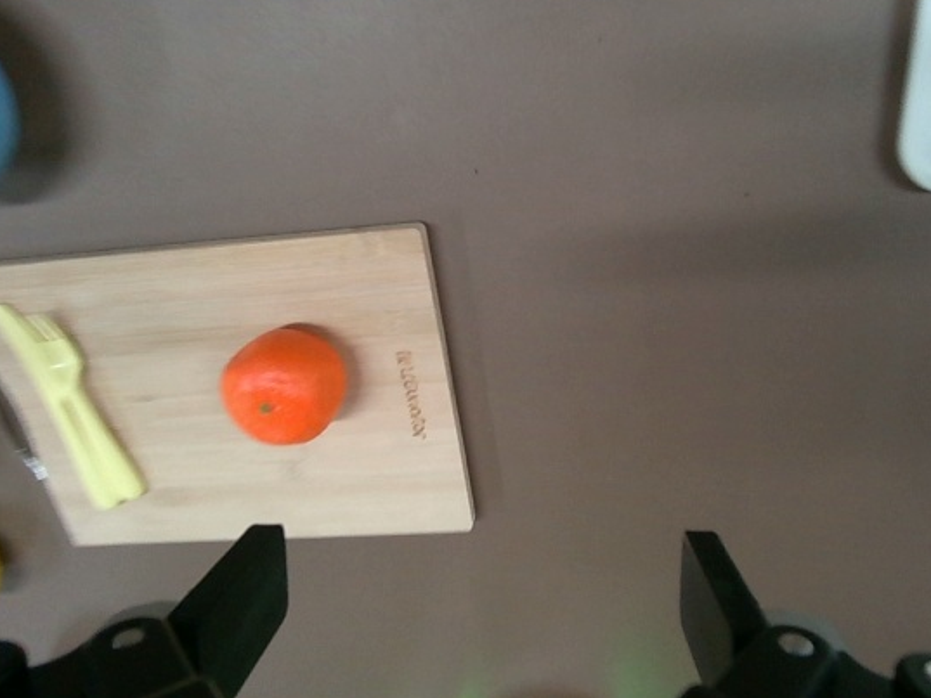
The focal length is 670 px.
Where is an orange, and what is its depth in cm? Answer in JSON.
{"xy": [285, 385], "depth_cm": 40.7}
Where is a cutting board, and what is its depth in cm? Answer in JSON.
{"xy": [158, 319], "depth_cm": 45.6}
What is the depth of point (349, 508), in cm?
51.2
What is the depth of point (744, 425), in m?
0.479
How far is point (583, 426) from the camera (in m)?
0.486
